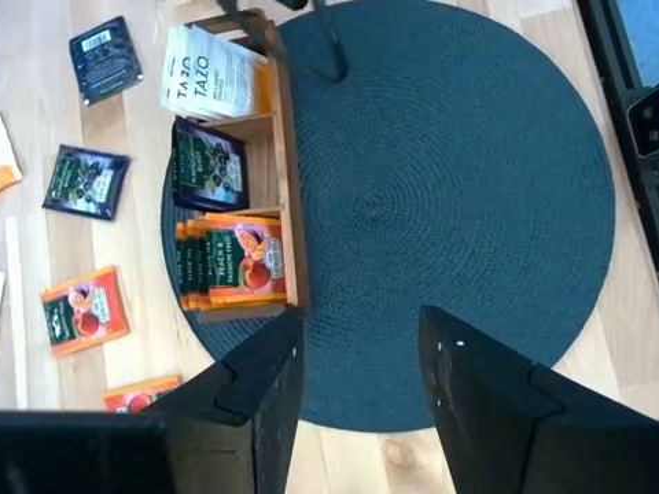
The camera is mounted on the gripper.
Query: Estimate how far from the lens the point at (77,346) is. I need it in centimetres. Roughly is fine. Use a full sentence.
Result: The estimated depth of the point at (77,346) from the camera is 41 centimeters.
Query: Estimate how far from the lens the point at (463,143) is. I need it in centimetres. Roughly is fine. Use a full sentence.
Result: The estimated depth of the point at (463,143) from the camera is 38 centimeters.
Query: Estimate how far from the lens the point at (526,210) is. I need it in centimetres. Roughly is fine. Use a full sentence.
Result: The estimated depth of the point at (526,210) from the camera is 36 centimeters.
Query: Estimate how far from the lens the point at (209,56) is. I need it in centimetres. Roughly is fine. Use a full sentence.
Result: The estimated depth of the point at (209,56) from the camera is 35 centimeters.
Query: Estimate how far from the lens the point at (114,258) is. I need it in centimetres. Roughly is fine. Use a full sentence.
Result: The estimated depth of the point at (114,258) from the camera is 41 centimeters.
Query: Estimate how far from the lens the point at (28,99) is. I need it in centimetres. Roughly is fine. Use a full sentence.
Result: The estimated depth of the point at (28,99) from the camera is 45 centimeters.
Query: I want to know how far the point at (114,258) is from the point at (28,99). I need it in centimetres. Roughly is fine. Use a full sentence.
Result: The point at (114,258) and the point at (28,99) sit about 20 centimeters from each other.
